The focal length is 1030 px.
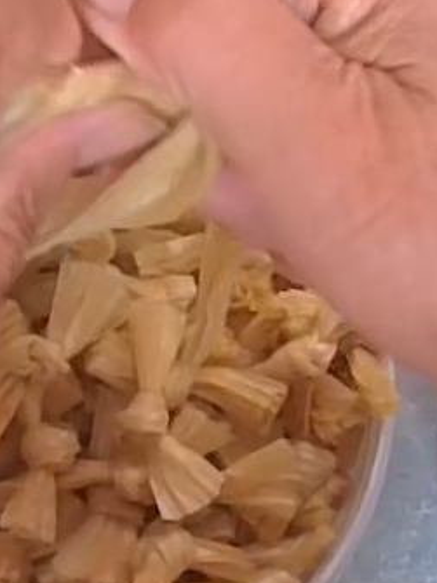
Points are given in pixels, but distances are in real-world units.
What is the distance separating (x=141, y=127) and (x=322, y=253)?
0.039 meters

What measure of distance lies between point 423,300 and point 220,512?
0.256m

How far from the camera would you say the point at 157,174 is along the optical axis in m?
0.179

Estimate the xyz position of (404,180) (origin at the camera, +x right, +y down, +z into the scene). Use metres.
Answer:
(0.027, -0.016, 0.153)

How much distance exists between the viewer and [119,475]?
1.223ft

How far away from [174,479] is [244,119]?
233 millimetres

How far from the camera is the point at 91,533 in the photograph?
37.7cm

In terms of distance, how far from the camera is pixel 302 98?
0.500ft

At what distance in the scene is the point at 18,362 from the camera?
0.355 metres

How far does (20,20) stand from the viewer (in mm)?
136

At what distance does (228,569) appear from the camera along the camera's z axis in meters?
0.381

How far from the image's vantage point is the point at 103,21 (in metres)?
0.164

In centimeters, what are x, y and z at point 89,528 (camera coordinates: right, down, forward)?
(-4.8, 8.8, 37.9)

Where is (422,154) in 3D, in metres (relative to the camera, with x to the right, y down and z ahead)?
(0.030, -0.020, 0.153)

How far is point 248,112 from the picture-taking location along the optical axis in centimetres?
15.3
